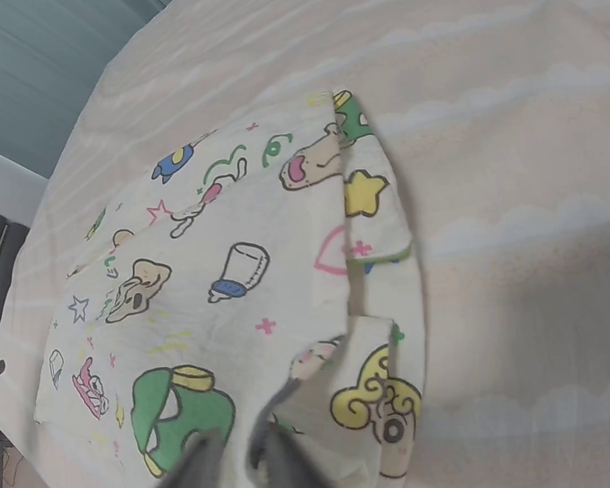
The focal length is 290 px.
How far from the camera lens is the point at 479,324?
110 millimetres

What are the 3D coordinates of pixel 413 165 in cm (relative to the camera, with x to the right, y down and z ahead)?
(5.8, -4.1, 15.4)

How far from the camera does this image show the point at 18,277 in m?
0.496

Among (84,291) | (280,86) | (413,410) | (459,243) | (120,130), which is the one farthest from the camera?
(120,130)

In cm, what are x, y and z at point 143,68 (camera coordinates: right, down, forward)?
(-34.6, -42.0, 55.3)

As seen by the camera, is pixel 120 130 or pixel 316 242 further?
pixel 120 130

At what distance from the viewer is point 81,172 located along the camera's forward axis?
473 mm

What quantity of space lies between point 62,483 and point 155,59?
75.3 centimetres

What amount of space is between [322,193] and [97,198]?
38.7cm

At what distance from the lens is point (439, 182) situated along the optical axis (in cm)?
14.3

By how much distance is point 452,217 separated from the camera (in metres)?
0.134

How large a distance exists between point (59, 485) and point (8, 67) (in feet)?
6.674

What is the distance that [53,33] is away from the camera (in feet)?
3.098

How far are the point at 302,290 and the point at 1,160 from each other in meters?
2.587

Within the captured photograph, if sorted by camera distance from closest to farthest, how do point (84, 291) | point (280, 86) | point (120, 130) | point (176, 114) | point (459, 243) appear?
point (459, 243) → point (84, 291) → point (280, 86) → point (176, 114) → point (120, 130)

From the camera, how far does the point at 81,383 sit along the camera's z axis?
0.129 metres

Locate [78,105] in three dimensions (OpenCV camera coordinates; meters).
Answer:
(-1.306, -0.897, 1.345)

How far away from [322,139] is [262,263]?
0.228ft

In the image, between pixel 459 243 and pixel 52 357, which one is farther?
pixel 52 357

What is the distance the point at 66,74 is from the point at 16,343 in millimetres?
1604

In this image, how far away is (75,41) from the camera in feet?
3.380

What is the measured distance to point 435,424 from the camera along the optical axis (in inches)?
3.90

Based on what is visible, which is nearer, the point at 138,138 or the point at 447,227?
the point at 447,227
